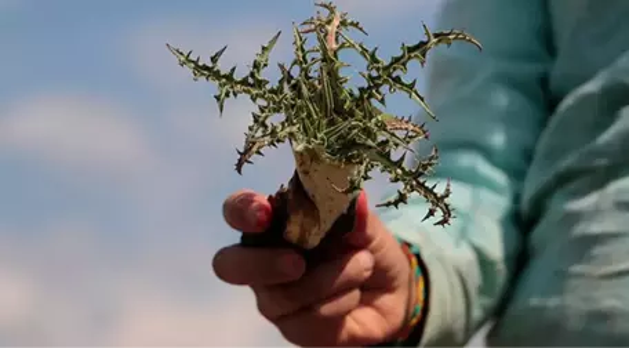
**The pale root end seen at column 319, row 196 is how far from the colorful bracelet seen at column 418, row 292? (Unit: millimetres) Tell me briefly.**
About 270 mm.

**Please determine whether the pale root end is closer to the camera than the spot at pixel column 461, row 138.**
yes

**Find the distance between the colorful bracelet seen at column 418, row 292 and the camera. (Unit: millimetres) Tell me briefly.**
Close to 958 mm.

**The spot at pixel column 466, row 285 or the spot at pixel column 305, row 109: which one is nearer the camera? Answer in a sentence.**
Pretty sure it's the spot at pixel column 305, row 109.

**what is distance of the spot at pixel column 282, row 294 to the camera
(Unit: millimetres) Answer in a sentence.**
That's 805 mm.

